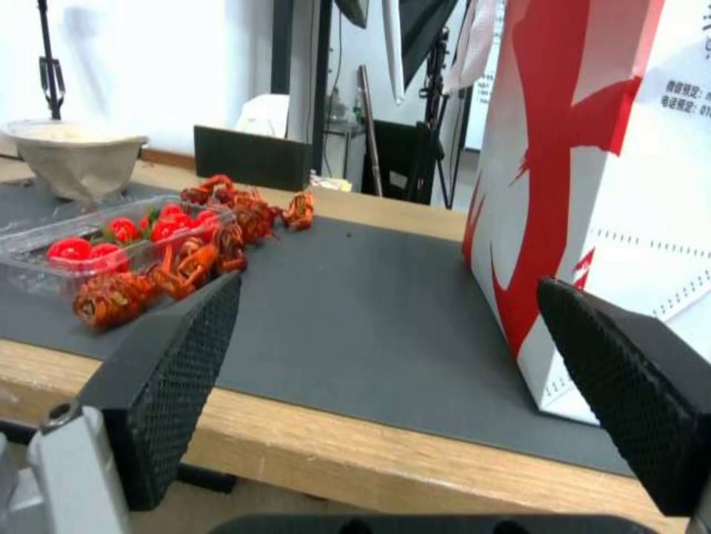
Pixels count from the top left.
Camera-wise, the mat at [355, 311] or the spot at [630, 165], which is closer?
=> The spot at [630, 165].
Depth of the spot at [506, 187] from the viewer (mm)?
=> 313mm.
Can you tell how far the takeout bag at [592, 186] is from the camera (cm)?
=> 20.4cm.
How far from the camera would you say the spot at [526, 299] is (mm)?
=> 266mm.
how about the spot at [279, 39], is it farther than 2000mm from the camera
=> No.
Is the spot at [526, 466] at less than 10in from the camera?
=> Yes.
